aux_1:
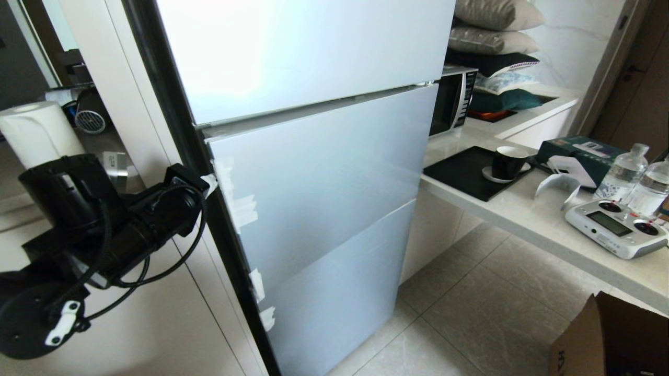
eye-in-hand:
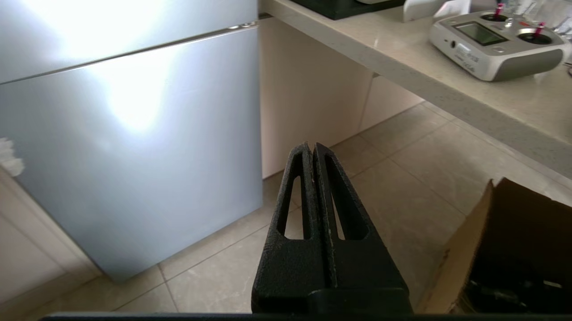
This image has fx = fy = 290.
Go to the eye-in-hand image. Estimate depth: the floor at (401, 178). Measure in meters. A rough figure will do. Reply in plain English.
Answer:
Around 1.40m.
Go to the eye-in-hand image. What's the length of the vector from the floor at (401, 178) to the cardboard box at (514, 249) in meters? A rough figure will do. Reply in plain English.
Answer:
Estimated: 0.51m.
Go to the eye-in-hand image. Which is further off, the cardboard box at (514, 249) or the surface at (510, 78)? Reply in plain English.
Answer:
That's the cardboard box at (514, 249).
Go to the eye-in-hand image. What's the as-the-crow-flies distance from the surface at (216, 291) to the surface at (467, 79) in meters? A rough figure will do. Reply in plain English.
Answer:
Somewhere around 0.96m.
